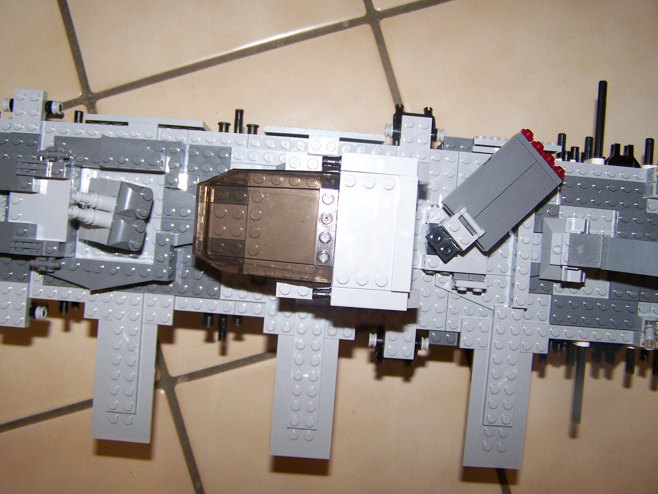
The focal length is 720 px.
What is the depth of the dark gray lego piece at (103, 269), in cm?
36.9
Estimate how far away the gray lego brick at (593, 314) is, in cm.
38.7
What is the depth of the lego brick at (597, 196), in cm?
38.7
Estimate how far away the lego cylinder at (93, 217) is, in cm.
36.1
